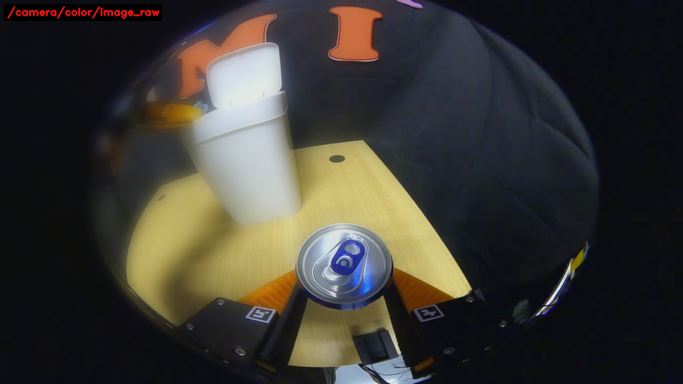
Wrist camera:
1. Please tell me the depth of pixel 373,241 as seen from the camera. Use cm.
I'd estimate 10 cm.
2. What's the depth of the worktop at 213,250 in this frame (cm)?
I'd estimate 24 cm.
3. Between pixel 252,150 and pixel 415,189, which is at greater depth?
Pixel 415,189 is further.
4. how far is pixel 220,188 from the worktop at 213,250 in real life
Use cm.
About 14 cm, straight-line.
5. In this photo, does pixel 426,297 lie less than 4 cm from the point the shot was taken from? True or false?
False.
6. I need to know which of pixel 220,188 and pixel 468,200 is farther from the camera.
Farther: pixel 468,200
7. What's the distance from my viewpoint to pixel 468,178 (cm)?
Looks like 41 cm.
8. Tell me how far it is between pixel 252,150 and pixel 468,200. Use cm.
57 cm
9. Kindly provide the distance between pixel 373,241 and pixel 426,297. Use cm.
About 5 cm apart.
